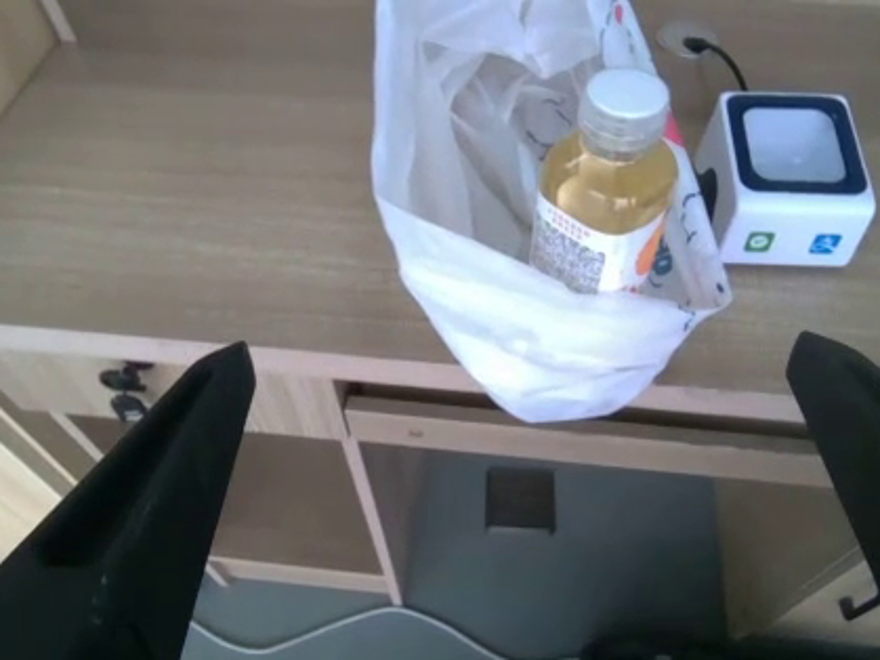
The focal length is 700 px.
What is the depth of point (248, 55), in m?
0.623
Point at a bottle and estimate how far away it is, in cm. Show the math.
Position in the image: (610, 167)
Edges: (580, 292), (635, 69)
Size in pixels = √((635 - 580)² + (292 - 69)²) = 230 px
Actual size ≈ 10.9 cm
Depth = focal length × actual size / size in pixels = 700 × 10.9 / 230 = 33.2 cm
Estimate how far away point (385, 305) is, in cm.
46.3
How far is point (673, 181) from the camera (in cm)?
33.5
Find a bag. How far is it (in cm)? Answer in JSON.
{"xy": [488, 64], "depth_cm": 56.2}
